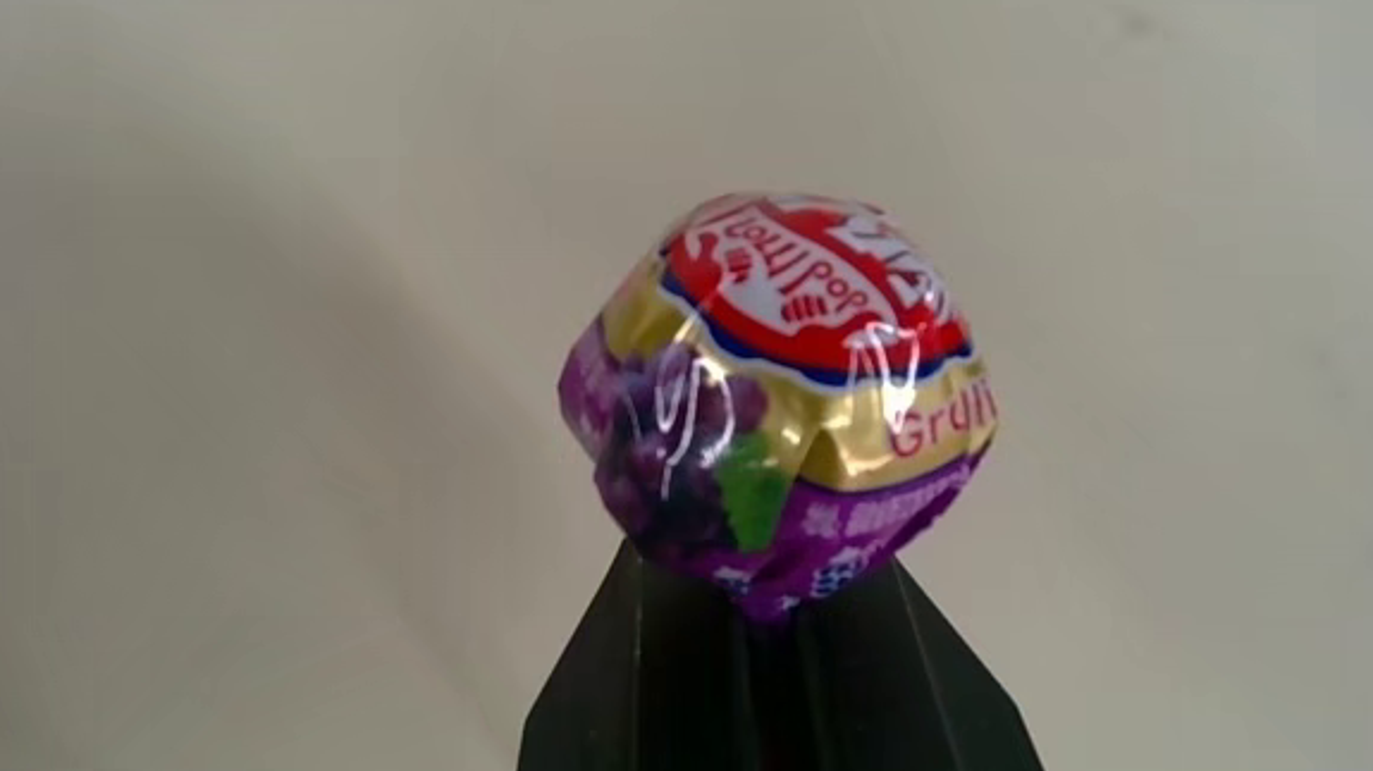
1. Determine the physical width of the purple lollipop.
30 mm
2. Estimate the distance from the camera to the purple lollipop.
64 mm
